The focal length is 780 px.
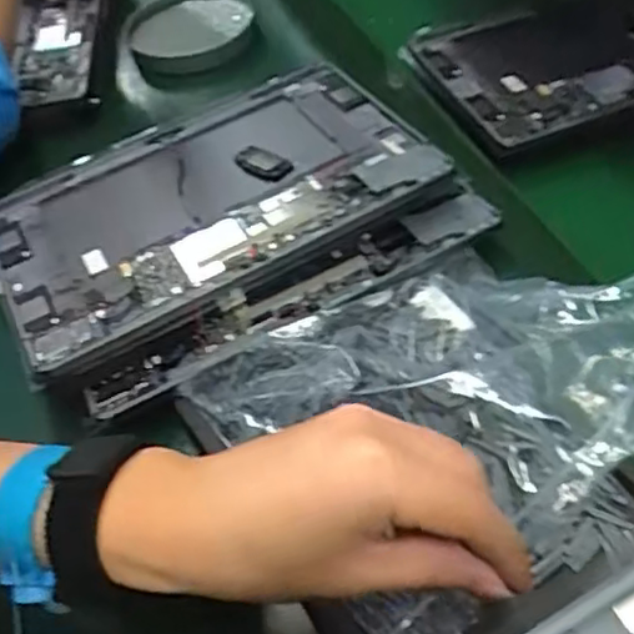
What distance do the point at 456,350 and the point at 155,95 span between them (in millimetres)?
392

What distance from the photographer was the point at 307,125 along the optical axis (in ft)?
1.67

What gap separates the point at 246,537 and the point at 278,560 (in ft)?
0.04

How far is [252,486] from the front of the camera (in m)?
0.27

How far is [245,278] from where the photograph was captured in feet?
1.39

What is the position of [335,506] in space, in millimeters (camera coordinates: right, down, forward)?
(6, 61, 255)

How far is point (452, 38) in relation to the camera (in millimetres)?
627

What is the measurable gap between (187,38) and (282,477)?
530 mm

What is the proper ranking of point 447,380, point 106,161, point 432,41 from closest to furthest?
point 447,380 < point 106,161 < point 432,41

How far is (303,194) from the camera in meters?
0.46

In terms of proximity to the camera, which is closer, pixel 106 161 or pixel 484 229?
pixel 484 229

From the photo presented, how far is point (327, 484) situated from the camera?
0.836 ft

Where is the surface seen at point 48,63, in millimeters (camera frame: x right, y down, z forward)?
(-217, -206, 645)

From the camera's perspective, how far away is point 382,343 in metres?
0.42

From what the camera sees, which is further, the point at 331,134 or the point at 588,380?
the point at 331,134

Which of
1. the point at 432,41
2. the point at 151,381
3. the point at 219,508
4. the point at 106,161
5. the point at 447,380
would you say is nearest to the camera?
the point at 219,508

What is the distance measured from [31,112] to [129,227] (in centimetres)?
20.4

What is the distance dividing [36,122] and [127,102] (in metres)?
0.08

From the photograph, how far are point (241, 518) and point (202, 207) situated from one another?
0.24 metres

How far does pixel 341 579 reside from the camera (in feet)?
0.88

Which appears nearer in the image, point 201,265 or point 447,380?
point 447,380

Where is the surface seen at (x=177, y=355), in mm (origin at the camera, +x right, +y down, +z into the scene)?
(-74, 20, 426)

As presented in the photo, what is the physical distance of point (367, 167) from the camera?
0.46m
